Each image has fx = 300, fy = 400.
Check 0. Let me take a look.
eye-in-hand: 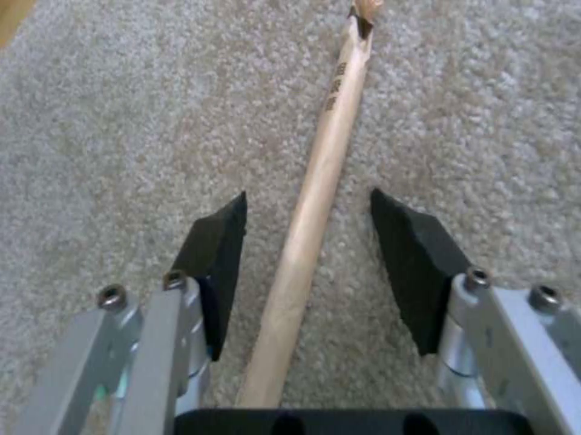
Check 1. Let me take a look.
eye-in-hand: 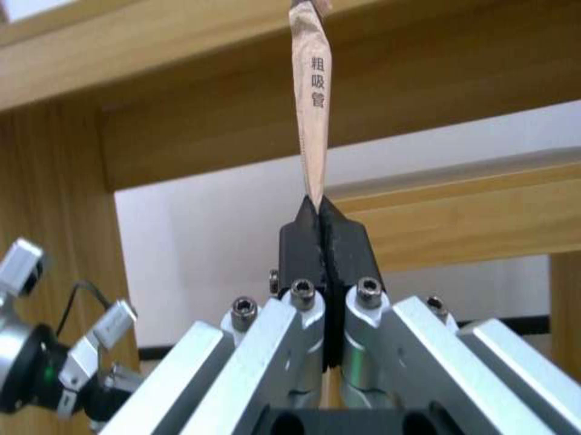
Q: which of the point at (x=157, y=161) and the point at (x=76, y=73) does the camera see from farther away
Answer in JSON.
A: {"value": "point at (x=157, y=161)"}
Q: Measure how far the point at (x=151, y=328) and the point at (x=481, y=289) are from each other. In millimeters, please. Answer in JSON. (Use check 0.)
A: {"value_mm": 85}
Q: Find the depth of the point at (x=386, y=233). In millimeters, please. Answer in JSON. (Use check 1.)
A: {"value_mm": 422}
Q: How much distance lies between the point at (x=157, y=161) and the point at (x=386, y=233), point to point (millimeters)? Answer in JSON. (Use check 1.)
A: {"value_mm": 694}
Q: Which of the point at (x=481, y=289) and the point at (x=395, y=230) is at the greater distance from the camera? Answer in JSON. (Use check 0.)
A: {"value": "point at (x=395, y=230)"}
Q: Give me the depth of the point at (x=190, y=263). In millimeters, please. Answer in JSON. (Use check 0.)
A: {"value_mm": 91}
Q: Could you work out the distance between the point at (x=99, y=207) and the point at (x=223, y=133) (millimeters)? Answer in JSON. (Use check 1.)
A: {"value_mm": 404}
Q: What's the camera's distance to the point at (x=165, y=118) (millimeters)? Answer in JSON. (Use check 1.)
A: {"value_mm": 824}
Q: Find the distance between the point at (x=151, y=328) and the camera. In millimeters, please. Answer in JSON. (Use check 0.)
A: {"value_mm": 68}
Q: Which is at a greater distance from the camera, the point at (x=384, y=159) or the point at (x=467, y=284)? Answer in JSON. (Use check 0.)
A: {"value": "point at (x=384, y=159)"}
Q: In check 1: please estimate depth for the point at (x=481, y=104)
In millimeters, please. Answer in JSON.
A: {"value_mm": 644}
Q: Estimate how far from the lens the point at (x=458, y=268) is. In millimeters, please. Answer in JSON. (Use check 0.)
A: {"value_mm": 86}
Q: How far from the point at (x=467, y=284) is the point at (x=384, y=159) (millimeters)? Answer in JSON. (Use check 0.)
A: {"value_mm": 72}
